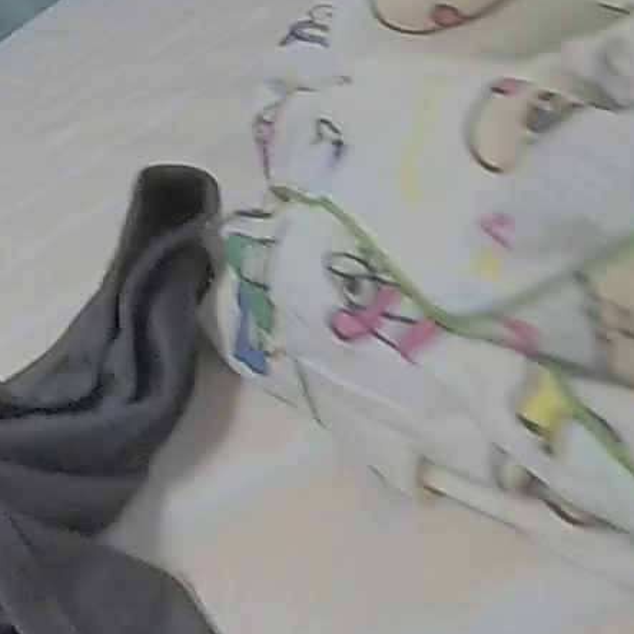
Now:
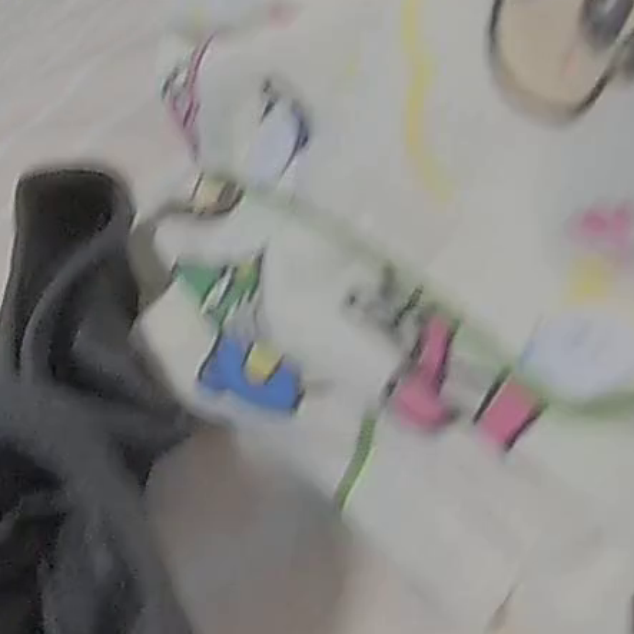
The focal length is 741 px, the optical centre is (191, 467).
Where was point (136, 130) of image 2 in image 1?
[228, 152]
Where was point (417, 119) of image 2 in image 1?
[419, 163]
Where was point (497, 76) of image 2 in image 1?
[468, 143]
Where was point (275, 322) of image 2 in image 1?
[311, 281]
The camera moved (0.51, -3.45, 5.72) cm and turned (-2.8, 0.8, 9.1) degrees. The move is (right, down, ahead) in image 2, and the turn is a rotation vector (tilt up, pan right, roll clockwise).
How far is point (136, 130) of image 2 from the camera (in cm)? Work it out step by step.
Same point in image 1: (228, 152)
Lens distortion: too large to triangulate
Depth ≈ 28.0 cm
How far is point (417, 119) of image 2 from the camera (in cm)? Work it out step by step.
Same point in image 1: (419, 163)
Lens distortion: too large to triangulate
Depth ≈ 10.1 cm
